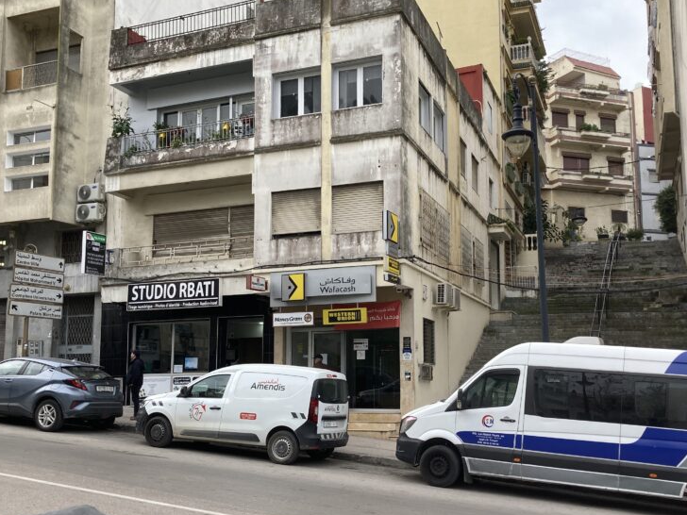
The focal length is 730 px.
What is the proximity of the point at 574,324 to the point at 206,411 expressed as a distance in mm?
13680

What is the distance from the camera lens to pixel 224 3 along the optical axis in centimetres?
2994

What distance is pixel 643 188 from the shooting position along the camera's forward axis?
198ft

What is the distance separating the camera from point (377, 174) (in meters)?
18.2

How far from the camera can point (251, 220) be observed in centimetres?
2087

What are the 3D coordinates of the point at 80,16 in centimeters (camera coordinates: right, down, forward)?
(-854, -785, 2444)

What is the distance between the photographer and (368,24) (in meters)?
18.8

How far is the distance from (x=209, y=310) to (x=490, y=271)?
11.9 meters

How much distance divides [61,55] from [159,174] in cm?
580

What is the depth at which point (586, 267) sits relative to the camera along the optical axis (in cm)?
2970

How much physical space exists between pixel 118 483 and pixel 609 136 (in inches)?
1961

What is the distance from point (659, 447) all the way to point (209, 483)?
6.60m

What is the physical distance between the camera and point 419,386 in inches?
707

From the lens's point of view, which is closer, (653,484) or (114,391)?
(653,484)

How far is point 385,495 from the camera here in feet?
34.1

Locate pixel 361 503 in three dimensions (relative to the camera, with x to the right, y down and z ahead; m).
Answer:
(0.25, 3.27, 9.64)

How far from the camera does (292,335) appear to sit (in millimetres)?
19125

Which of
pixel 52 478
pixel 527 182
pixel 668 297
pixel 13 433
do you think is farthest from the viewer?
pixel 527 182

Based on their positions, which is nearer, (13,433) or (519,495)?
(519,495)

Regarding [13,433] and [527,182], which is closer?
[13,433]

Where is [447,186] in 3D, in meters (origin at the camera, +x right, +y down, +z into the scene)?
(3.20, -2.18, 22.26)

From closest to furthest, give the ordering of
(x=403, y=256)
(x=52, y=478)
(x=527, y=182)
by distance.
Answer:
1. (x=52, y=478)
2. (x=403, y=256)
3. (x=527, y=182)

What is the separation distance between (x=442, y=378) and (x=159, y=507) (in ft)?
41.1
